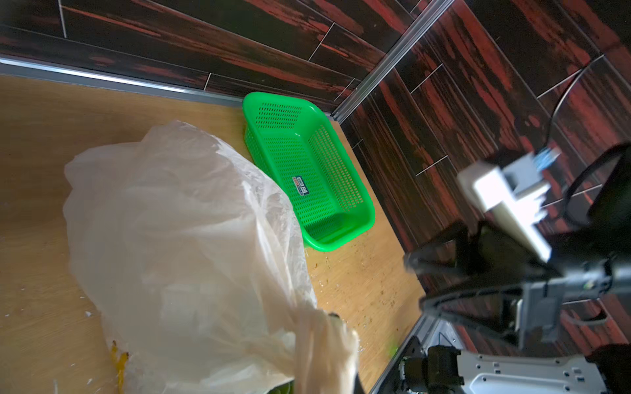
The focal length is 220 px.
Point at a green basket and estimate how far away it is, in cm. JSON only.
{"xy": [292, 141], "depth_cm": 65.7}
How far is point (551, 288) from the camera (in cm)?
17.5
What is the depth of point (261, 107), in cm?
51.4
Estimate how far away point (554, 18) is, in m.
0.493
